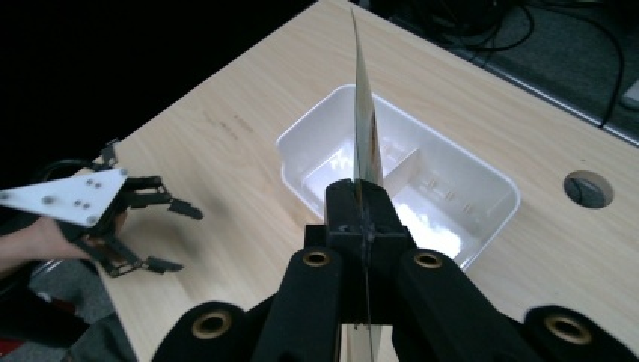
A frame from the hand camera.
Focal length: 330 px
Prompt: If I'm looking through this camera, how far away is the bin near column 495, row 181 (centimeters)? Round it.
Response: Approximately 32 centimeters.

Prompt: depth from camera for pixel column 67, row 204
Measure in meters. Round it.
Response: 0.28 meters from the camera.

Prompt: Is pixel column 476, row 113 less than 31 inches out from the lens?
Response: Yes

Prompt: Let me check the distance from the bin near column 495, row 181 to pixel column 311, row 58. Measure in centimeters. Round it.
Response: Just about 37 centimeters.

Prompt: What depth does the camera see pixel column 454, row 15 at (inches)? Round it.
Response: It's 54 inches away.

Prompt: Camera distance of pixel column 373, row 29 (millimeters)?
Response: Around 572 millimeters.

